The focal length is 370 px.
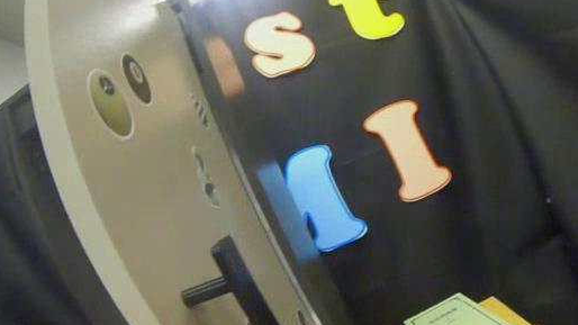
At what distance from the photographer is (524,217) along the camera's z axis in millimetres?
850

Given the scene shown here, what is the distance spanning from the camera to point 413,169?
0.958 metres

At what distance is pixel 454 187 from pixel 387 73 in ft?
1.392

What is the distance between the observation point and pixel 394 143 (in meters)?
0.963

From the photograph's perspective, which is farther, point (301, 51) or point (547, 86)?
point (301, 51)

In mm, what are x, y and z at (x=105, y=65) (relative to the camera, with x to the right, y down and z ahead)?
(-117, -70, 198)

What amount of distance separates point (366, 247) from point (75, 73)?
89.2 cm

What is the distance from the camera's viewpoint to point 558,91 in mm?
677

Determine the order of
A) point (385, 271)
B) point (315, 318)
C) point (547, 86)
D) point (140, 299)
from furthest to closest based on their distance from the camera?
point (385, 271) → point (547, 86) → point (315, 318) → point (140, 299)

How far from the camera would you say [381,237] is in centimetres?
93.6

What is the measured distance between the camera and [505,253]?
88.5cm

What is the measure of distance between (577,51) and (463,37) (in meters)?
0.379

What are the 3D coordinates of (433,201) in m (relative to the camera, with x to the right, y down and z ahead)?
(0.406, 0.122, 0.950)

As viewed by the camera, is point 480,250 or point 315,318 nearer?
point 315,318

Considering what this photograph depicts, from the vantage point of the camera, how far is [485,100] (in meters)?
0.904

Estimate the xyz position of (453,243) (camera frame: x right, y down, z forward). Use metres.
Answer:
(0.474, 0.263, 0.939)

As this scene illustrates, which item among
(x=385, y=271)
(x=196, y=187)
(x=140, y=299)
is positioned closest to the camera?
(x=140, y=299)

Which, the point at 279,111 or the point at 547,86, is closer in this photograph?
the point at 547,86

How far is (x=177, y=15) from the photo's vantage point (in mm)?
438

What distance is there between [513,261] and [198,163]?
98.7 centimetres

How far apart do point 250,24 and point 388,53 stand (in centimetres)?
41.4

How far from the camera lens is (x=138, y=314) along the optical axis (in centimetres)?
14.0

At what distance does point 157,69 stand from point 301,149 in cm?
67.3
